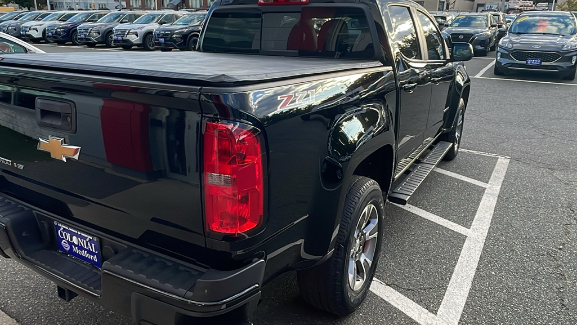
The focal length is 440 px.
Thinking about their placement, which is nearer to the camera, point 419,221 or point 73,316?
point 73,316

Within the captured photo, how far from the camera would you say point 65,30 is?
20998 millimetres

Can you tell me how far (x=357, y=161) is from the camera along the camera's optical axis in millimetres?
2426

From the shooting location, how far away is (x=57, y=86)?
1.98m

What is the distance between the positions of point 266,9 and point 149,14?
60.8 feet

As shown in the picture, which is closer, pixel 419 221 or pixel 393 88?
pixel 393 88

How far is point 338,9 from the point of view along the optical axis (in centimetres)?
322

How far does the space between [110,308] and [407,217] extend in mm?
2930

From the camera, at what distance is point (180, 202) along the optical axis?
5.75 ft

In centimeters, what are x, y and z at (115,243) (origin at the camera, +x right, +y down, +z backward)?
(-80, 37, -201)

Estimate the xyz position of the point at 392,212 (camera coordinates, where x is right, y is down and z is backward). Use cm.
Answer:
(98, 47, -422)

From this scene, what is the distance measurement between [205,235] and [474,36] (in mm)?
17287

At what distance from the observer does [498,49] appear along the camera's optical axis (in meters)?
12.3

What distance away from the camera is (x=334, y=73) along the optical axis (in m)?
2.31

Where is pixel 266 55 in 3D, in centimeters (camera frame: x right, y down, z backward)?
(-18, -89, -358)

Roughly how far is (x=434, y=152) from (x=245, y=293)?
11.3ft

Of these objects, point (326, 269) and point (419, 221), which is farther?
point (419, 221)

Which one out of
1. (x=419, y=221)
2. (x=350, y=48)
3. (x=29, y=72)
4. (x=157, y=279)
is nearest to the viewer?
(x=157, y=279)

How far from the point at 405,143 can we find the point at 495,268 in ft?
3.70

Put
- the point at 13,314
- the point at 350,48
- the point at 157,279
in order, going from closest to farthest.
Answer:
the point at 157,279
the point at 13,314
the point at 350,48

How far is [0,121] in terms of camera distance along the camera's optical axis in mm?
2322

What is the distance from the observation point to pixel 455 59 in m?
4.58

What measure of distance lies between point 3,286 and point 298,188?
7.45ft
